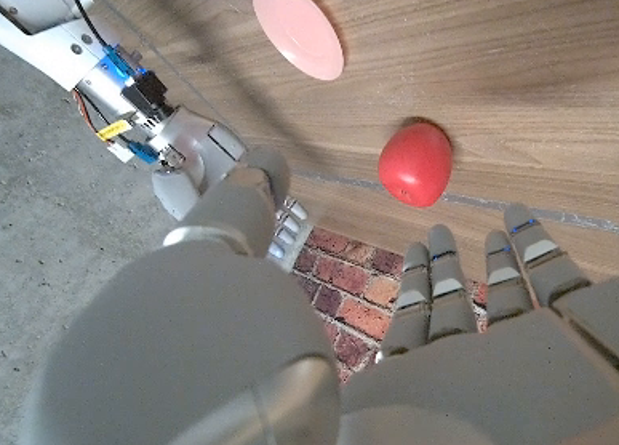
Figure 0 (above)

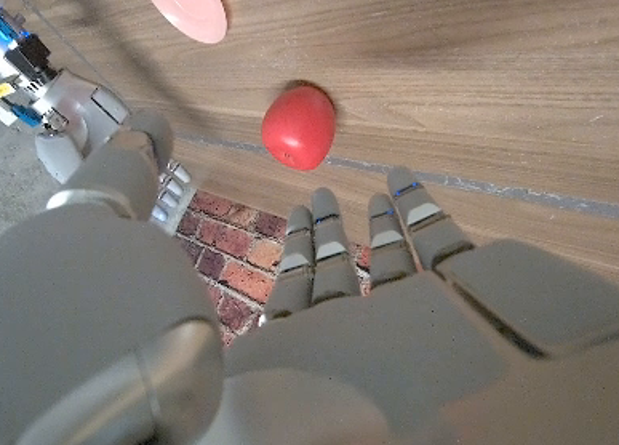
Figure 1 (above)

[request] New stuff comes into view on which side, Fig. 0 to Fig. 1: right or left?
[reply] right
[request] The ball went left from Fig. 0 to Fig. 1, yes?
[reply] yes
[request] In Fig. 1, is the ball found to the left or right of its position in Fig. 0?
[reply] left
